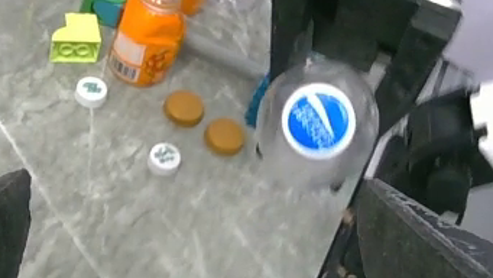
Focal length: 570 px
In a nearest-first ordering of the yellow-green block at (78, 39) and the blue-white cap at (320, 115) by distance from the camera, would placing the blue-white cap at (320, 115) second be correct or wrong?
wrong

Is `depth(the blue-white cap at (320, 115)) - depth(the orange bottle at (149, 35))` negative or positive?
negative

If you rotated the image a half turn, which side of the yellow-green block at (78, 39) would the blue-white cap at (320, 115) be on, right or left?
left

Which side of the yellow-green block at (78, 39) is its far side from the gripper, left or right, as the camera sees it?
left

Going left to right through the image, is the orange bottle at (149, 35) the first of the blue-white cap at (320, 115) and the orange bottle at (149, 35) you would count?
yes

